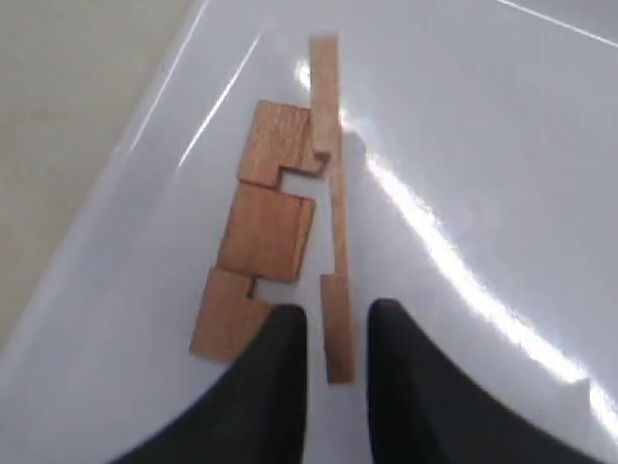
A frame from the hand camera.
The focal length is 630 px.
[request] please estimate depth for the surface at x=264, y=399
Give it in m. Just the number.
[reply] 0.082
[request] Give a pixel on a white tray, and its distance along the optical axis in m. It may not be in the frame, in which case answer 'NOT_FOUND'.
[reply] x=519, y=177, 0.177 m
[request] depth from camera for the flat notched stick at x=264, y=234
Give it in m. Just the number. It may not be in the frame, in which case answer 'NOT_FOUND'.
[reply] 0.181
